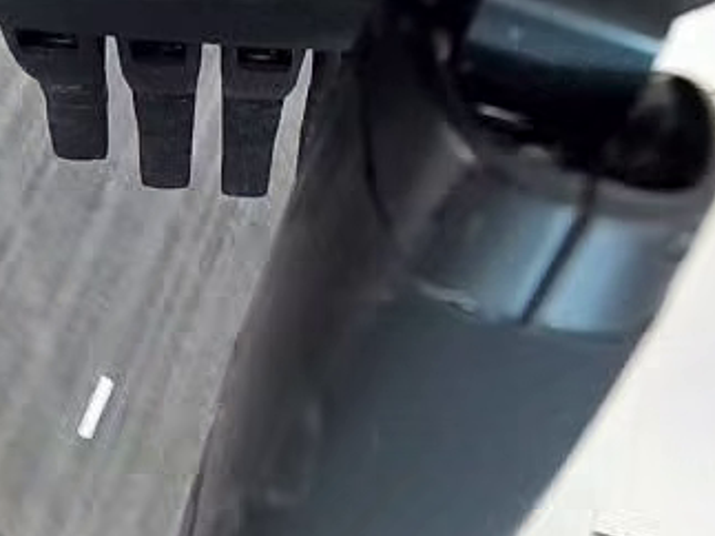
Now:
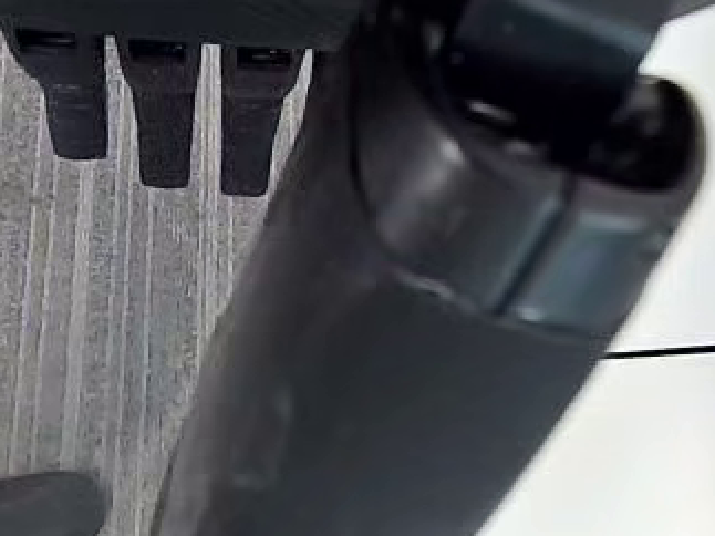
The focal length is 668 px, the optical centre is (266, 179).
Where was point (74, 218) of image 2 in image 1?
hidden
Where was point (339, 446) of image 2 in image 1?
on the gripper
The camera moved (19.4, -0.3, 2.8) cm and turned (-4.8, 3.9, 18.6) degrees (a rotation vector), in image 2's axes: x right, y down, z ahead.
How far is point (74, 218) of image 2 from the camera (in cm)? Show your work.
Same point in image 1: hidden, so can't triangulate
Depth by eye ≈ 60.2 cm
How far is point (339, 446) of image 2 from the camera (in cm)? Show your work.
Same point in image 1: it moves with the camera, so can't triangulate
Depth by eye ≈ 6.0 cm
